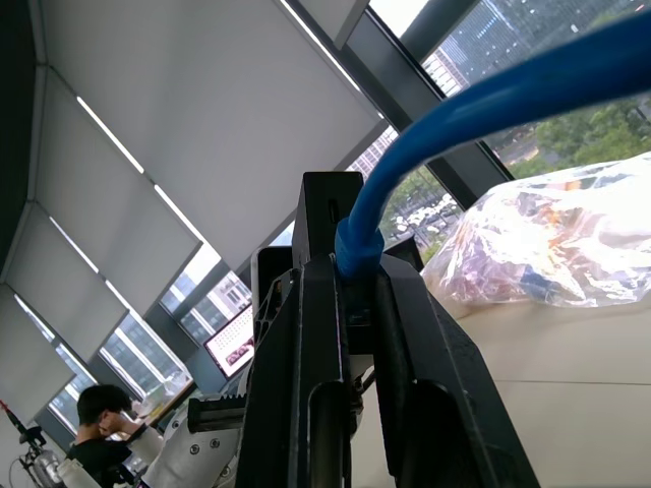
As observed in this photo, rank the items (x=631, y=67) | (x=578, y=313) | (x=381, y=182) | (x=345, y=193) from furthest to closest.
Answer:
(x=578, y=313), (x=345, y=193), (x=381, y=182), (x=631, y=67)

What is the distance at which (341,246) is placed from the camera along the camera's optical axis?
77 millimetres

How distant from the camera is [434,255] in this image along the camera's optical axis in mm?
557

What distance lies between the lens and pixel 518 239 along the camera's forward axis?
0.465 m

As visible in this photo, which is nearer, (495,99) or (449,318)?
(495,99)

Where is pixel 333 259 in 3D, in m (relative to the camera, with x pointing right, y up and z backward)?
(0.003, -0.003, -0.084)

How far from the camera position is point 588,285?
0.371 meters

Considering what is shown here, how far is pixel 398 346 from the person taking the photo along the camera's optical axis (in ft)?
0.214

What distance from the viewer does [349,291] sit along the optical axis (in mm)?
83

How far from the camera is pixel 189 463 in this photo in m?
0.248

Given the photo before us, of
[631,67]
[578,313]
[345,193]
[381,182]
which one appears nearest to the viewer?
[631,67]

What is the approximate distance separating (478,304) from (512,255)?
69 millimetres

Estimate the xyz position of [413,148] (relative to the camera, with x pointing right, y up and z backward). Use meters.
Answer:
(0.013, 0.014, -0.058)

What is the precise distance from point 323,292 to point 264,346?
15 millimetres

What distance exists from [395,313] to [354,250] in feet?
0.045

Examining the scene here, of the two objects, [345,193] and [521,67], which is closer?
[521,67]

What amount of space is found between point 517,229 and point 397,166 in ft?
1.541

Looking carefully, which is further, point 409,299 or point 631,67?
point 409,299

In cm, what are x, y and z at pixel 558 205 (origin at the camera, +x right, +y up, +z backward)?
(27.1, 4.3, -45.0)

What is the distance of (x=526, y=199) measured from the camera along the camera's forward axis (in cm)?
49.4

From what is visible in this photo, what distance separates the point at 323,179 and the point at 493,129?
0.098m

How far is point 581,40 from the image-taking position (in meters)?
0.042

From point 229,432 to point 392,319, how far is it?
22.3cm
